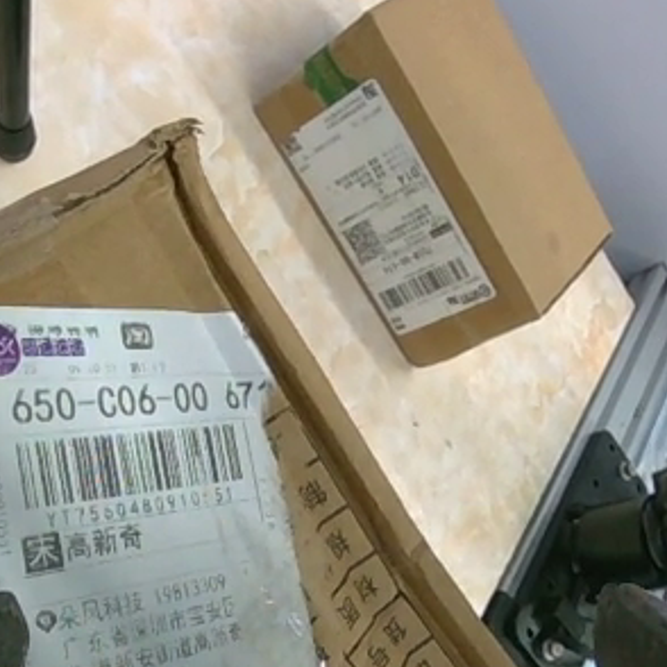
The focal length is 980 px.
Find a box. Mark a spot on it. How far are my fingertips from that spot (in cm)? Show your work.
Where the fingertips would meet: at (311, 611), depth ≈ 14.9 cm
Box: at (411, 125), depth ≈ 49.8 cm
Ahead = object depth − fingertip depth = 49.8 − 14.9 = 34.9 cm
Right of the fingertips ≈ 5.1 cm
Down from the fingertips ≈ -20.1 cm
Total distance = √(ahead² + right² + down²) = √(34.9² + 5.1² + (-20.1)²) = 40.6 cm
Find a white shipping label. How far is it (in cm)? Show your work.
Pixel: (352, 148)
Edge pixels: (327, 111), (449, 315)
Size in the image = √((449 − 327)² + (315 − 111)²) = 238 px
True size ≈ 12.8 cm
Distance = focal length × true size / size in the image = 980 × 12.8 / 238 = 52.7 cm
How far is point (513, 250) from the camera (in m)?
0.52
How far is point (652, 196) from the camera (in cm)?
80.6
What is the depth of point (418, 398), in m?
0.59
